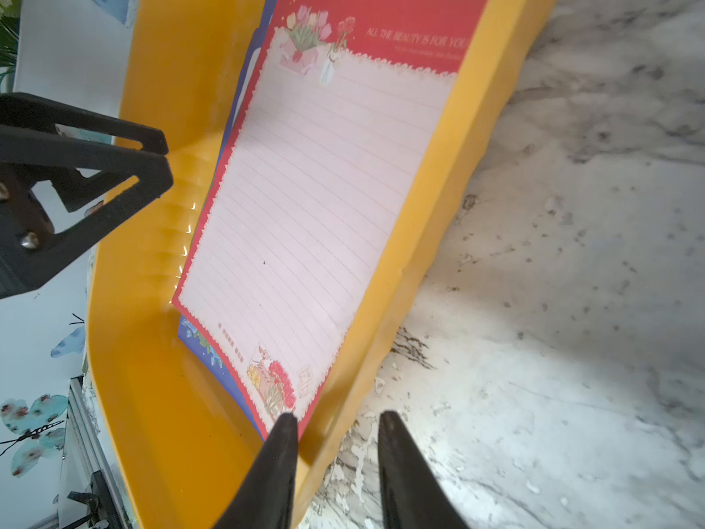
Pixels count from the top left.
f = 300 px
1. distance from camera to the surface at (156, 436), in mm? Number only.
209
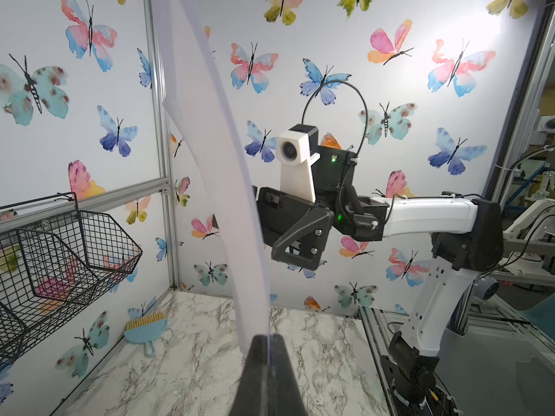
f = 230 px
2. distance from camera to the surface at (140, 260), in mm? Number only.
734
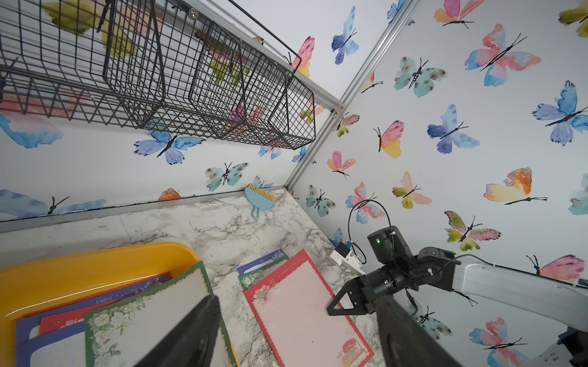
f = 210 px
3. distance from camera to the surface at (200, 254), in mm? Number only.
468
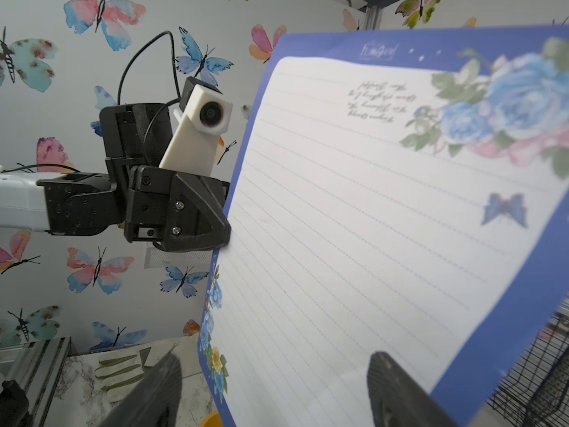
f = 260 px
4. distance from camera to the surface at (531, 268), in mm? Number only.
80
